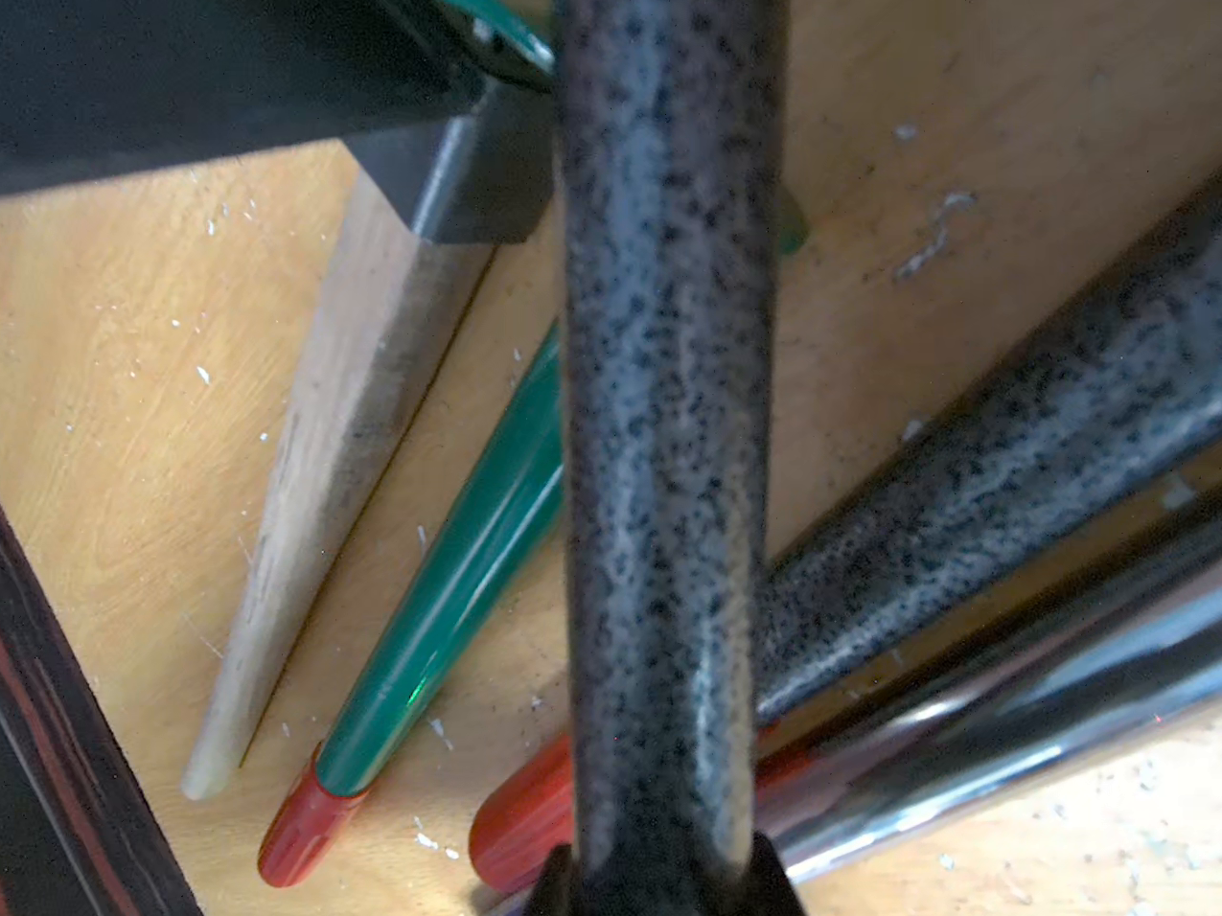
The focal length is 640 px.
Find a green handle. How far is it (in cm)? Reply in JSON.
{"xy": [509, 499], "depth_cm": 14.1}
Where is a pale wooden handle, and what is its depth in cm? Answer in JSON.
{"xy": [401, 284], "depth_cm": 13.2}
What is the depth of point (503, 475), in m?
0.139
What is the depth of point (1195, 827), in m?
0.102
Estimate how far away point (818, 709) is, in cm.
11.5
